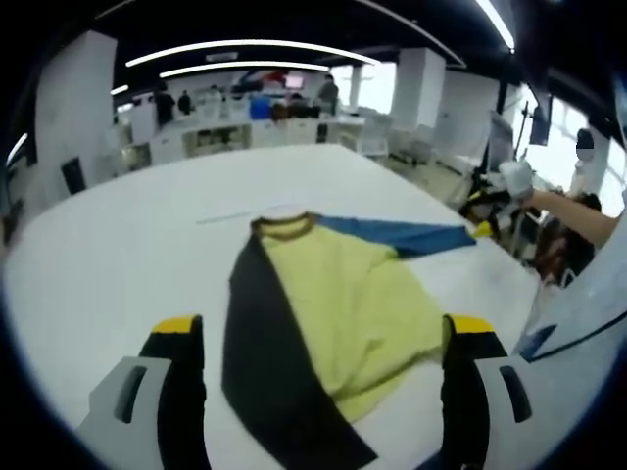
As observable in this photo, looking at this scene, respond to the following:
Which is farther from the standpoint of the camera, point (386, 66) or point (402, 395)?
point (386, 66)

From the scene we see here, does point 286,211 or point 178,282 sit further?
point 286,211

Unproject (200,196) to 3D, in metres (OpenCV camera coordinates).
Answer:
(-0.350, -0.096, 0.527)

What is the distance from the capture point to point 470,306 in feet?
0.96

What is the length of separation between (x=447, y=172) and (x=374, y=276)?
4.69 m

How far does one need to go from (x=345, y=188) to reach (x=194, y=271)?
0.49 metres

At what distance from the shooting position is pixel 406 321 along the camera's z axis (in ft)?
0.89

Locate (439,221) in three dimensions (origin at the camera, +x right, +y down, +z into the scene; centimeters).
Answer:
(34.2, -2.2, 53.4)

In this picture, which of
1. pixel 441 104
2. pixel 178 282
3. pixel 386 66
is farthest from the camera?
pixel 386 66

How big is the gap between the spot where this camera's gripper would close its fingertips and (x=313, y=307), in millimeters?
162

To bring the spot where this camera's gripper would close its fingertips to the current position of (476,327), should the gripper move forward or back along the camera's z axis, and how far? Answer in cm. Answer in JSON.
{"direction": "back", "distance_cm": 5.0}

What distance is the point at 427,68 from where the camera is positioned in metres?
2.73

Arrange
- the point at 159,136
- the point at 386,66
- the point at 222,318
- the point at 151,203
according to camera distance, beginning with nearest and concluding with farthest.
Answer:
the point at 222,318 < the point at 151,203 < the point at 159,136 < the point at 386,66

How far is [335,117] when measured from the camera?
3.01 m

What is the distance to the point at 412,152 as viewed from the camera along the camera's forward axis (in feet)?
10.14

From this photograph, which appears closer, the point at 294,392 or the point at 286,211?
the point at 294,392

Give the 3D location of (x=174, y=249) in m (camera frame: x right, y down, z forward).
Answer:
(-0.298, 0.040, 0.347)

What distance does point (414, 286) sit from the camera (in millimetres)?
330

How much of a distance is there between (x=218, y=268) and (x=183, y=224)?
0.19m

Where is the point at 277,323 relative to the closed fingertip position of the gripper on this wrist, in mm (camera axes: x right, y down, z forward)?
(-51, 65, 110)

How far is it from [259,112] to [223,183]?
1931 mm

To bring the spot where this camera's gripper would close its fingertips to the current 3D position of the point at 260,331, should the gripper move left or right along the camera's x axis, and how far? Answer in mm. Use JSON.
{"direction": "left", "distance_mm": 72}

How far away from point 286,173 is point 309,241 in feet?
1.23

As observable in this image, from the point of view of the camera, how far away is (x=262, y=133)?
2.06 meters

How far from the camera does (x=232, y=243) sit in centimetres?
38.6

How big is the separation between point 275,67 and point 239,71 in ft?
3.63

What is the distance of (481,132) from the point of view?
2.96m
